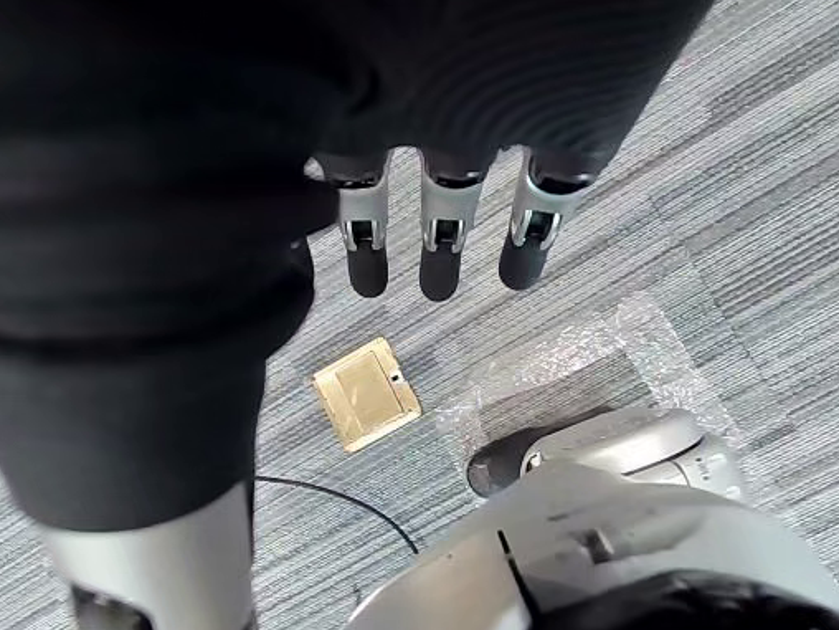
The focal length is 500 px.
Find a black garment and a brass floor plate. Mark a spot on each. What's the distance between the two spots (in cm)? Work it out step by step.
Black garment: at (131, 93), depth ≈ 4.8 cm
Brass floor plate: at (367, 394), depth ≈ 63.0 cm
Gap across the image ≈ 10.1 cm
Depth gap = 63.0 - 4.8 = 58.2 cm
Straight-line distance = sqrt(gap across the image^2 + depth gap^2) = sqrt(10.1^2 + 58.2^2) = 59.1 cm
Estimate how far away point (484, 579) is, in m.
0.110
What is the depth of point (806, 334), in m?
0.561
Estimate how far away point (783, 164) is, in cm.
56.1
